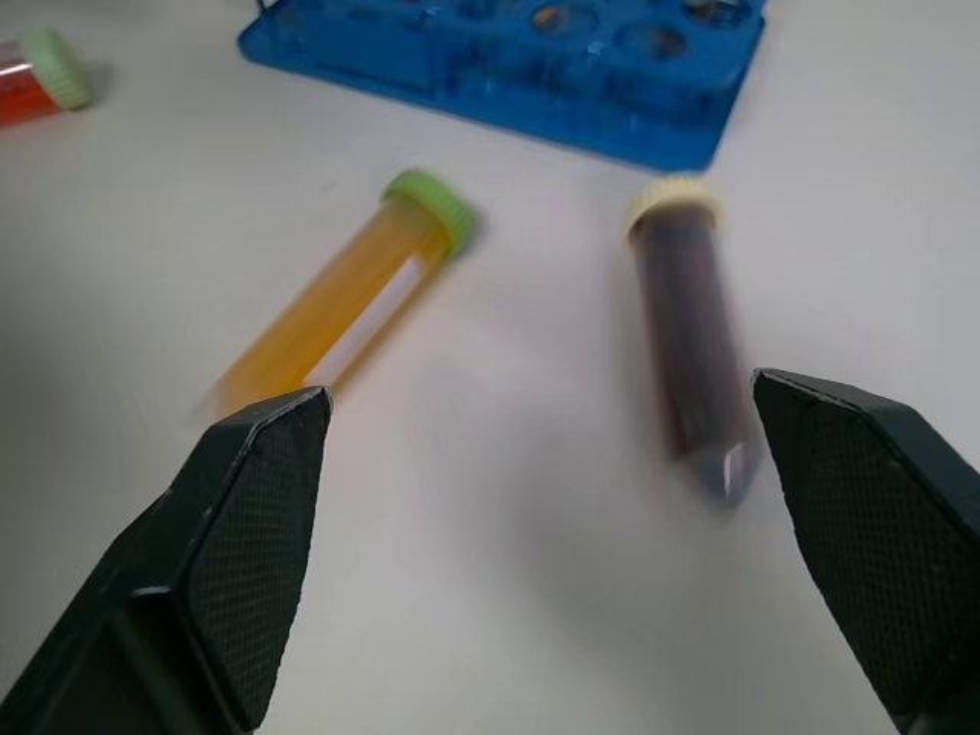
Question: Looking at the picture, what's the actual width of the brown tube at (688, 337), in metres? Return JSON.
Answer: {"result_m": 0.027}

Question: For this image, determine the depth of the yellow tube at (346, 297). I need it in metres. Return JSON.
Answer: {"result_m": 0.205}

